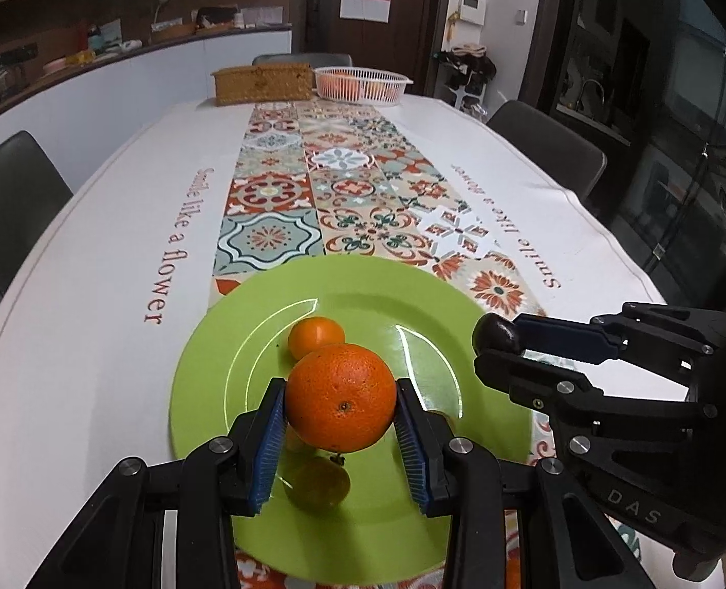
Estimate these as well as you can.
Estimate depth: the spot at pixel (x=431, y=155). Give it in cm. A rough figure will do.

49 centimetres

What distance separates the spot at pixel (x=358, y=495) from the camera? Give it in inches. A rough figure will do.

6 inches

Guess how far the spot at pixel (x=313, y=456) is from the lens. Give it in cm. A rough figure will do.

14 centimetres

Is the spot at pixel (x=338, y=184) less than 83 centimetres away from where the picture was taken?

Yes

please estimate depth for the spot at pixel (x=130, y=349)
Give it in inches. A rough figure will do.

7 inches

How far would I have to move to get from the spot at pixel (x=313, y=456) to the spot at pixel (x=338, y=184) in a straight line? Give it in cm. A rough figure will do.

31 centimetres

